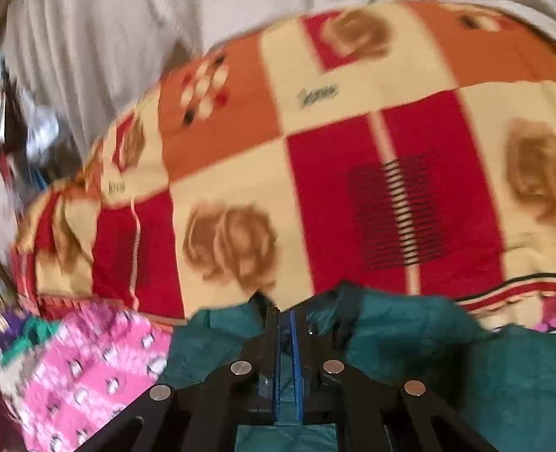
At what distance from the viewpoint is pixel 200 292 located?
45.3 centimetres

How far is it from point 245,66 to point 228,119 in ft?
0.337

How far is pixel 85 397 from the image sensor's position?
1.124ft

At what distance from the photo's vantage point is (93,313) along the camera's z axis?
485mm

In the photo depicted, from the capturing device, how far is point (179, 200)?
1.573 ft

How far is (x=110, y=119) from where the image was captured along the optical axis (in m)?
0.832

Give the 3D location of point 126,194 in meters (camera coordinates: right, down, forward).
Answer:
(-0.369, -0.084, 0.557)

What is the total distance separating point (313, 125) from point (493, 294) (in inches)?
13.26

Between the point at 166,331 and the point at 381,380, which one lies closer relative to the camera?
the point at 381,380

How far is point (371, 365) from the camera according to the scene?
0.280m

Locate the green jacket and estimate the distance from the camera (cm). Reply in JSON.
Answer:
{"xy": [425, 330], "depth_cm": 25.8}

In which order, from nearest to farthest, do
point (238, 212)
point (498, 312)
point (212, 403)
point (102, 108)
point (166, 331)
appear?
1. point (212, 403)
2. point (498, 312)
3. point (238, 212)
4. point (166, 331)
5. point (102, 108)

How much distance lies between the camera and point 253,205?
39.7 cm

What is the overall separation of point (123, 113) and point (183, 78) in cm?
24.3

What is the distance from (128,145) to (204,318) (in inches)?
17.39

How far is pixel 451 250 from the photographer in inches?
10.79

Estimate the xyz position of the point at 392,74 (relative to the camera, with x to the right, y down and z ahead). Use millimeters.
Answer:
(155, -213, 293)

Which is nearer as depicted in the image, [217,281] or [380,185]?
[380,185]
